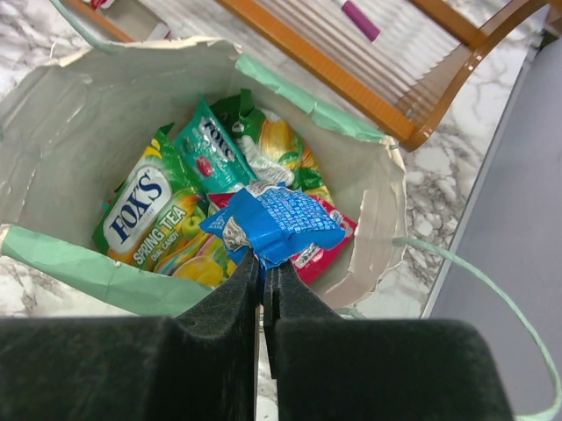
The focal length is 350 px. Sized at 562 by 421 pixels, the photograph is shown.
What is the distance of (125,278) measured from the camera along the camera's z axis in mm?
175

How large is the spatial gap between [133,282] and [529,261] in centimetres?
43.4

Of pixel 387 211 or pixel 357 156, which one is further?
pixel 357 156

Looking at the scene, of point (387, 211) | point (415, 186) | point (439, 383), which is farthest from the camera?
point (415, 186)

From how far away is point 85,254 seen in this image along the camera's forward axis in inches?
6.78

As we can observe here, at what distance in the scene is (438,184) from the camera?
1.591 ft

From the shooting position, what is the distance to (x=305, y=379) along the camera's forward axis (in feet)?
0.100

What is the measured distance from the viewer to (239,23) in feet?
1.504

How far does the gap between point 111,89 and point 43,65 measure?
5.4 centimetres

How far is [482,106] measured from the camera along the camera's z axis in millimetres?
514

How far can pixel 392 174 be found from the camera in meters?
0.225

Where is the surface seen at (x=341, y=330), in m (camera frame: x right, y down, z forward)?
(0.006, 0.011, 0.033)

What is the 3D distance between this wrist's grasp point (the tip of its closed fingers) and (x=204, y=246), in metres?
0.133

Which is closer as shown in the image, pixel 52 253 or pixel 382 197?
pixel 52 253

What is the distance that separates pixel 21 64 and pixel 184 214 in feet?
1.068

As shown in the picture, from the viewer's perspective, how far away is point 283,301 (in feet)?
0.286

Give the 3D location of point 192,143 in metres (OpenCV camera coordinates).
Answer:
(-0.075, -0.057, 0.288)

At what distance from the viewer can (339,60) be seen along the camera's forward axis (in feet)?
1.566

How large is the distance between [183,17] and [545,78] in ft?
1.820

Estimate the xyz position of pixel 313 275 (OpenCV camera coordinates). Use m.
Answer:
(0.023, 0.048, 0.258)

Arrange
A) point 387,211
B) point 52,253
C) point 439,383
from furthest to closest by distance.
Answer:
1. point 387,211
2. point 52,253
3. point 439,383

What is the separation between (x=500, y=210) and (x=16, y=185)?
0.542m

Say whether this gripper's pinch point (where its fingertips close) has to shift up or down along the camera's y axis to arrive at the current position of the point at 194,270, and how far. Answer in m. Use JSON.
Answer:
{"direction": "down", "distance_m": 0.029}

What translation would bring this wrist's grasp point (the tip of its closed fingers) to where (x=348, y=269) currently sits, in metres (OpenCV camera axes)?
(0.054, 0.023, 0.100)

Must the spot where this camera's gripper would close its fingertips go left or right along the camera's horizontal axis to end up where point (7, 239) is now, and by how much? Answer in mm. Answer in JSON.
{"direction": "left", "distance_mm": 124}

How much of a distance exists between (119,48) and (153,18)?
0.307 meters

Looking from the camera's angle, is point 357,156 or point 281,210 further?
point 357,156
